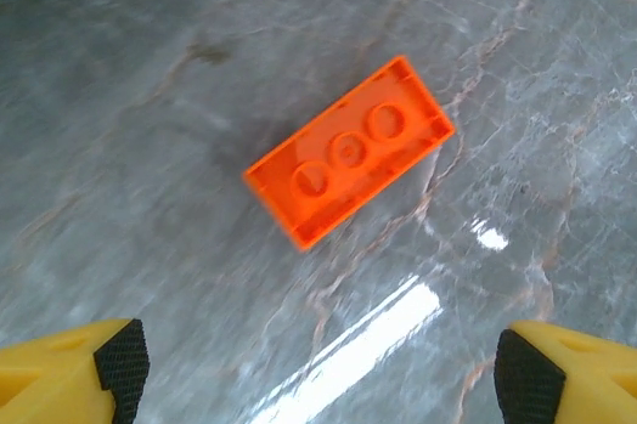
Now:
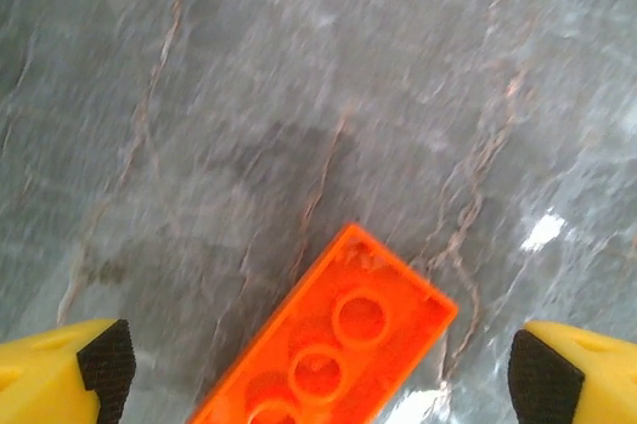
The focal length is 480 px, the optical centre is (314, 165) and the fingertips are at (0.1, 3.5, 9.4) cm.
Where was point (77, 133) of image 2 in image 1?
out of view
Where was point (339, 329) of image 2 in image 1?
[372, 124]
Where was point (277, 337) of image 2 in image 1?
[329, 118]
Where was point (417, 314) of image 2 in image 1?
[425, 129]
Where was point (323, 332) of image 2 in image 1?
[361, 123]
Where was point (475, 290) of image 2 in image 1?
[463, 137]
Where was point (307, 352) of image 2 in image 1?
[347, 133]
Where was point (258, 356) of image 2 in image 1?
[312, 128]
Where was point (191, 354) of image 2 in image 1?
[256, 129]
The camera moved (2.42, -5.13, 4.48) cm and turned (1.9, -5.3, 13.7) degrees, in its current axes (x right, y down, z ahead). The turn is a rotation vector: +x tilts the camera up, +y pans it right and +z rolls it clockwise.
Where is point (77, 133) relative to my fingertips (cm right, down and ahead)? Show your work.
In image 1: out of view, so can't triangulate
Depth by eye ≈ 11.9 cm
Right of the camera = (x − centre x) × depth / focal length = (77 − 314) × 11.9 / 480 = -5.9 cm
Down from the camera = (y − centre y) × depth / focal length = (133 − 165) × 11.9 / 480 = -0.8 cm
Offset = (right, down, depth) − fingertips = (-5.9, -0.8, 11.9) − (0.1, 3.5, 9.4) = (-6.0, -4.3, 2.5) cm
Between the fingers? no
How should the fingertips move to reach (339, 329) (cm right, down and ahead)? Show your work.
In image 1: (372, 124)
Lens distortion: small
With the camera's turn undone = (372, 124) rotated by (-1.9, 5.3, -13.7) degrees = (407, 121)
Disparity in y = 121 − 329 = -208 px
Pixels from centre = 121 − 165 = -44 px
Depth = (focal length × move down − pixels from centre × move ahead) / disparity = (480 × (-5.13) − (-44) × 4.48) / (-208) = (-2462.4 − (-197.12)) / (-208) = -2265.28 / (-208) = 10.9 cm
Right of the camera = (x − centre x) × depth / focal length = (339 − 314) × 10.9 / 480 = 0.6 cm
Down from the camera = (y − centre y) × depth / focal length = (329 − 165) × 10.9 / 480 = 3.7 cm
Offset = (right, down, depth) − fingertips = (0.6, 3.7, 10.9) − (0.1, 3.5, 9.4) = (0.5, 0.2, 1.5) cm
Between the fingers? maybe
